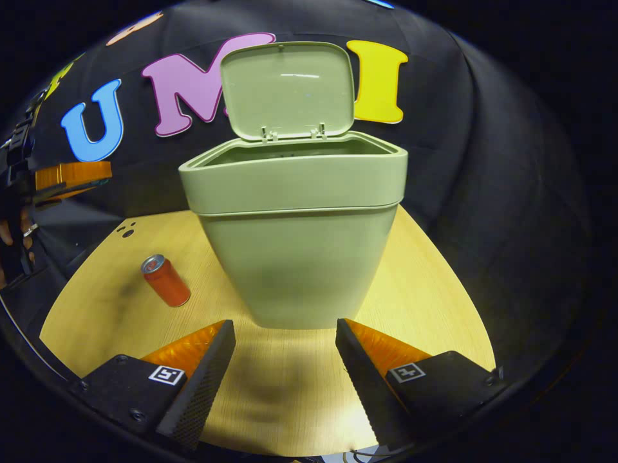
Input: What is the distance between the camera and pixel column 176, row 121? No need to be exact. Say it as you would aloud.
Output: Thirty-eight centimetres.
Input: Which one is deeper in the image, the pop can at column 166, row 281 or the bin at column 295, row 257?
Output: The pop can.
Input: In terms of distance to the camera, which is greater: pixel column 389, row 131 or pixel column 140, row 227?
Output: Pixel column 140, row 227.
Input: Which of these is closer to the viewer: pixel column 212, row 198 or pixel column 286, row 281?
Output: Pixel column 212, row 198.
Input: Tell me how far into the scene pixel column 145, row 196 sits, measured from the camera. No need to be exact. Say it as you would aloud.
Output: Fifty-seven centimetres.
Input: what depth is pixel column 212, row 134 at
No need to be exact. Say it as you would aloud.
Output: Forty-four centimetres.
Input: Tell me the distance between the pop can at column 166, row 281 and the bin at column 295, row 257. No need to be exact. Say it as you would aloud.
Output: Twenty-six centimetres.
